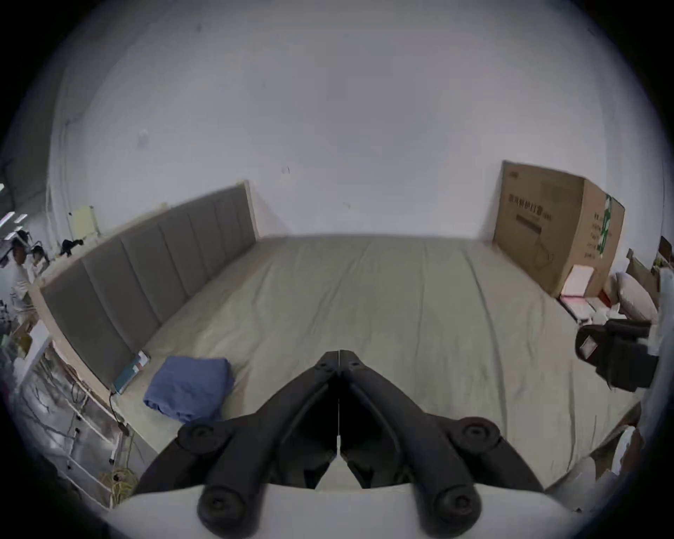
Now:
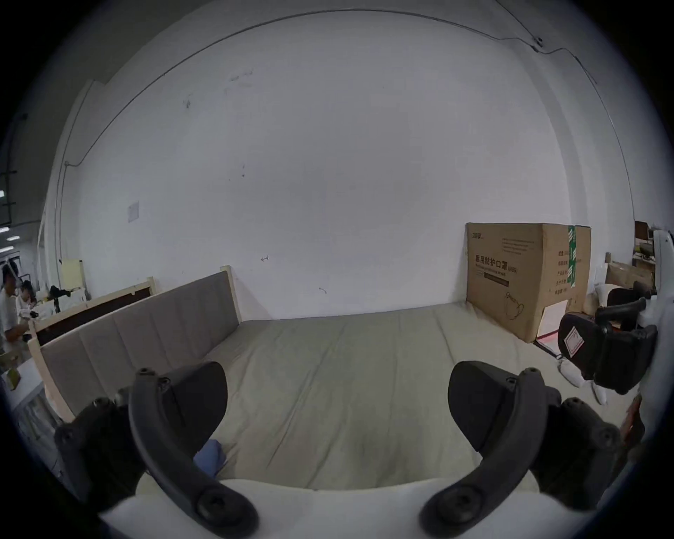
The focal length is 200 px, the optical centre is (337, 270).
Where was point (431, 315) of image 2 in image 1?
[458, 246]
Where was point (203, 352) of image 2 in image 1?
[218, 269]
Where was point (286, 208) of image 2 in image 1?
[312, 119]
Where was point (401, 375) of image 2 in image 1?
[429, 298]
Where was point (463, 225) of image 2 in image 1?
[499, 161]
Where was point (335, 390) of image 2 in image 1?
[359, 306]
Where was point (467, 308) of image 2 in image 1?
[494, 249]
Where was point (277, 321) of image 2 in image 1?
[296, 237]
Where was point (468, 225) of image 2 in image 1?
[505, 163]
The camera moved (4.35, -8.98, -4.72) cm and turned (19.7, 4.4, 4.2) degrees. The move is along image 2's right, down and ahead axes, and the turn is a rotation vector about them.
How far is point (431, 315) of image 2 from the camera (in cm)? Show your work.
Match in image 1: (458, 246)
Lens distortion: too large to triangulate
Depth by eye: about 100.7 cm
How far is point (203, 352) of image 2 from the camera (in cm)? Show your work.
Match in image 1: (218, 269)
Lens distortion: too large to triangulate
Depth by eye: about 78.3 cm
